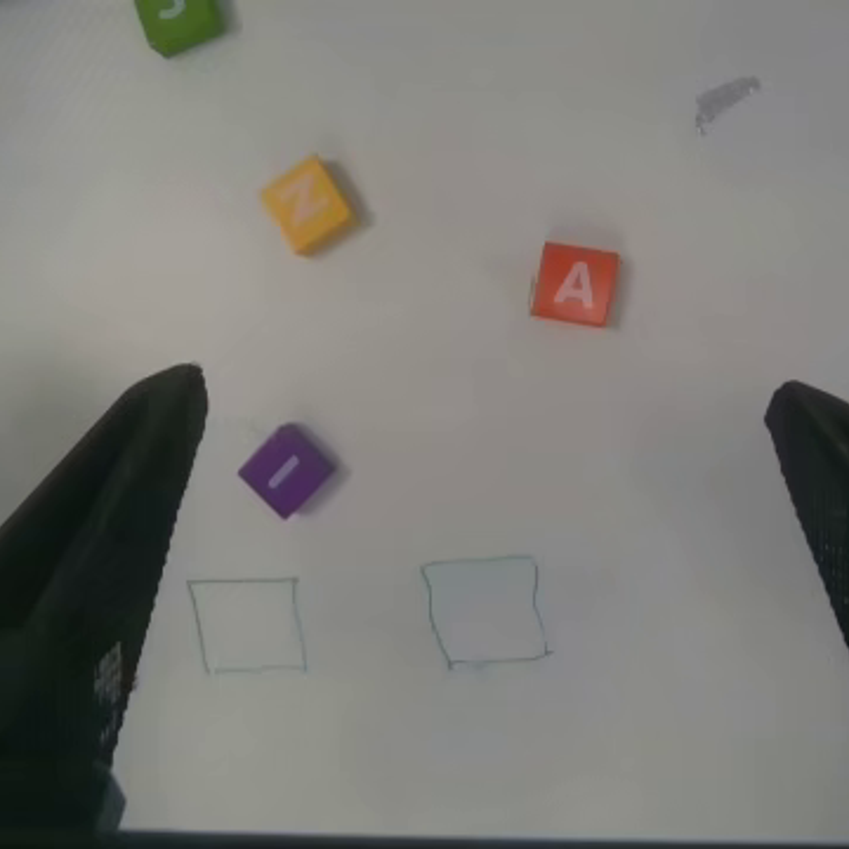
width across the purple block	3.2 centimetres.
